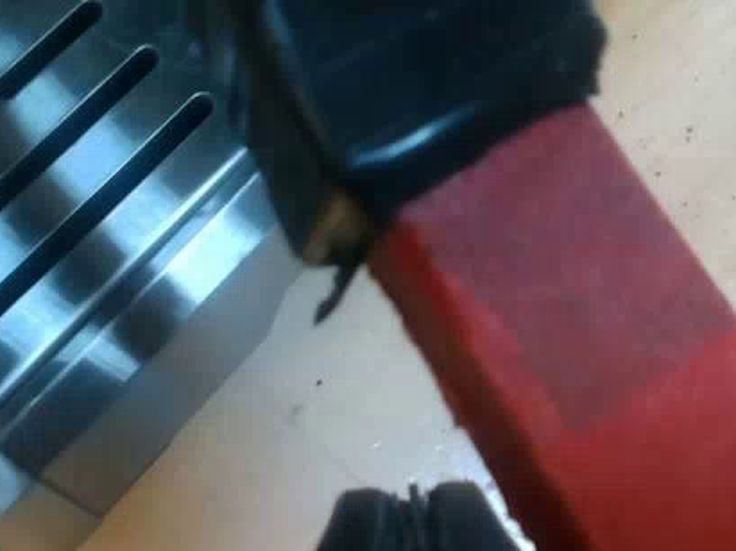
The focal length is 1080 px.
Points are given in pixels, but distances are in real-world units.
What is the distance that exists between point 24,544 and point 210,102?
10.2 centimetres

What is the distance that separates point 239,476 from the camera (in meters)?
0.26

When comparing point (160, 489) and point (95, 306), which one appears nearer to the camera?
point (95, 306)

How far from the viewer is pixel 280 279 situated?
262 mm

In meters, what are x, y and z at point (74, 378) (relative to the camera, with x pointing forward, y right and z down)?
(0.216, -0.058, 0.021)

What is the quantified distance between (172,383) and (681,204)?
14.8 centimetres

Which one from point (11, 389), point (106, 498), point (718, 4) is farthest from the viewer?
point (718, 4)

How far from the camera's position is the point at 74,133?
225mm

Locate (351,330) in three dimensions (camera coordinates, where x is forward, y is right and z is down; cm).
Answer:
(27.8, -0.4, 1.4)

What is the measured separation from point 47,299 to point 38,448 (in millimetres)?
29

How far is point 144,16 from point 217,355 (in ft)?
0.25

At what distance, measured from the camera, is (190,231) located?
227 mm

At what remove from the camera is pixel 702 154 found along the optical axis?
30.5 cm

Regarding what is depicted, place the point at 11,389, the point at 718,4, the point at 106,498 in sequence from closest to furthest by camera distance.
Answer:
the point at 11,389 → the point at 106,498 → the point at 718,4

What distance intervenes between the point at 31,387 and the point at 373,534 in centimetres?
12.8

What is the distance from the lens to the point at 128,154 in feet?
0.74

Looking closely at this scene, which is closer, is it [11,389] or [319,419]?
[11,389]

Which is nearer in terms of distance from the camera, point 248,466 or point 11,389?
point 11,389

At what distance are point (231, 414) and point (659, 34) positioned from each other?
16.2 centimetres

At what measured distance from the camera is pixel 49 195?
0.724ft

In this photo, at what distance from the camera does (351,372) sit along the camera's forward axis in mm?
275

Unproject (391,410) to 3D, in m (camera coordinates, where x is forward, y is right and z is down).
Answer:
(0.273, 0.006, 0.034)

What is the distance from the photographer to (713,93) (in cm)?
31.1
